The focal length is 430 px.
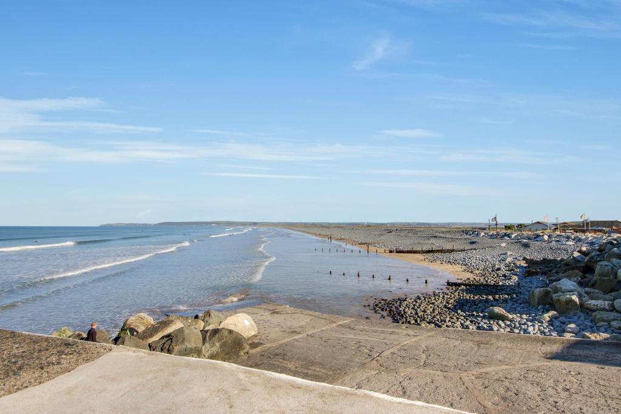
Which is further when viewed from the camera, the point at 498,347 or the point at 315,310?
the point at 315,310

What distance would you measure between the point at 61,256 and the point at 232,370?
55.7 m

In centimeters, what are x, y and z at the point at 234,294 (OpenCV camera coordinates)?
(-466, 543, 2675)

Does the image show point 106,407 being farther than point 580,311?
No

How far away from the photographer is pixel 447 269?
3822 cm

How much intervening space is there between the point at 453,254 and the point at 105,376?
1835 inches

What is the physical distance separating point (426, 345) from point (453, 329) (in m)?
2.39

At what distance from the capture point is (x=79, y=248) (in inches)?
2813

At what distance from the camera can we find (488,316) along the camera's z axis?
62.1 ft

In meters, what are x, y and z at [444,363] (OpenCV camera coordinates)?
(3.98, 4.66, 12.84)

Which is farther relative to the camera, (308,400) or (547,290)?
(547,290)

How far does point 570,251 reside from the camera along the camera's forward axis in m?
45.0

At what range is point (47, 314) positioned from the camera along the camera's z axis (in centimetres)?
2188

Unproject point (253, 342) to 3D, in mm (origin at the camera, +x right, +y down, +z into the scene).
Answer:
(-2098, 4972, 15859)

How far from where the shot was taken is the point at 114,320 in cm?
2042

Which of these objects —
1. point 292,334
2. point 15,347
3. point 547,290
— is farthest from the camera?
point 547,290

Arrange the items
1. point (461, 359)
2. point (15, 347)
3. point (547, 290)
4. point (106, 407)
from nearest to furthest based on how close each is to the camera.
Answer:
1. point (106, 407)
2. point (15, 347)
3. point (461, 359)
4. point (547, 290)

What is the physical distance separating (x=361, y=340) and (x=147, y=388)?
8.58 metres

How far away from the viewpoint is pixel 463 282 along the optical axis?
2905cm

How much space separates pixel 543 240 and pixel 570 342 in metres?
48.1

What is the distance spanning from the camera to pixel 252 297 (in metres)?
25.6

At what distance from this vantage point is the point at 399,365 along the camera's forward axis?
12812 mm

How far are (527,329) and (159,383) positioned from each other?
1368cm
